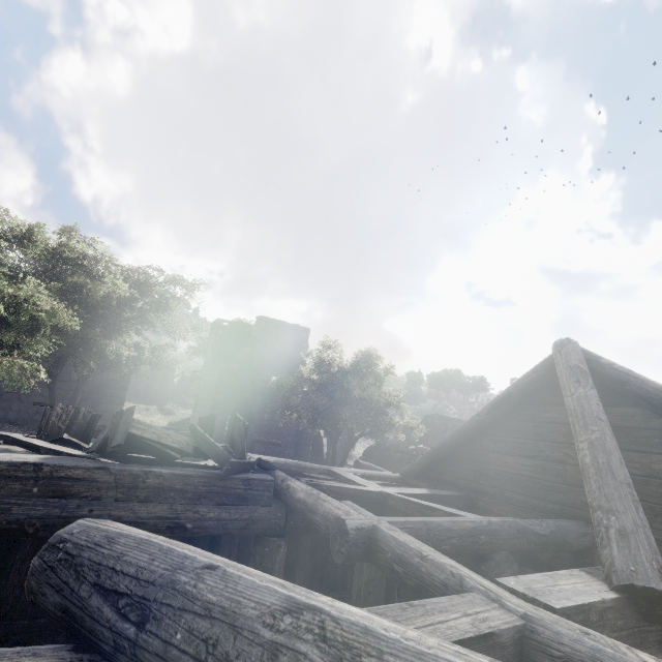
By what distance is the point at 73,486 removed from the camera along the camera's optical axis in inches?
165

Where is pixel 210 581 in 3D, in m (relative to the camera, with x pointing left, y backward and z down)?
(0.47, -1.30, 0.99)

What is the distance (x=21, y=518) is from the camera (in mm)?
3840

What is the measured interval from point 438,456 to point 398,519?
5.01 metres

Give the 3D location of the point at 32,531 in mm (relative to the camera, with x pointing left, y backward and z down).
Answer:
(3516, -3900, 2359)

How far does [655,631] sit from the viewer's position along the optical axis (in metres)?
2.80

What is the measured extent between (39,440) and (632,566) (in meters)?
7.07

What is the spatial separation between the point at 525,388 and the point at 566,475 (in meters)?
1.69

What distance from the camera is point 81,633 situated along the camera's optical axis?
1327 mm

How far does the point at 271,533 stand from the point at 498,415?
5307mm

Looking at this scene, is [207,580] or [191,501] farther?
[191,501]

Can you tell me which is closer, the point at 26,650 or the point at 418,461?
the point at 26,650

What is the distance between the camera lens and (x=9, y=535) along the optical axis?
12.5ft

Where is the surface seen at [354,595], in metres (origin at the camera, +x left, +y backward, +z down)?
(-0.42, -5.91, 4.72)

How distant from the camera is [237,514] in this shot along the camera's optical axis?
502 cm

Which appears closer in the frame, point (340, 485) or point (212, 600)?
point (212, 600)

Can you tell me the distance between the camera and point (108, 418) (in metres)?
17.7

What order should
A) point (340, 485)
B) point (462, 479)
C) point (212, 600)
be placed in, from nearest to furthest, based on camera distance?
1. point (212, 600)
2. point (340, 485)
3. point (462, 479)

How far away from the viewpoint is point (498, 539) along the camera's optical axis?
14.3 feet

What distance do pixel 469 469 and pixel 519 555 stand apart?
183 centimetres

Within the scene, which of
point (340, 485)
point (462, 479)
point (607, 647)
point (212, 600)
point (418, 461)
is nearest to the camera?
point (212, 600)

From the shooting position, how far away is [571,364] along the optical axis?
18.3ft

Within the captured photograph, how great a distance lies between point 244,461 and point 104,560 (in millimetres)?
4020
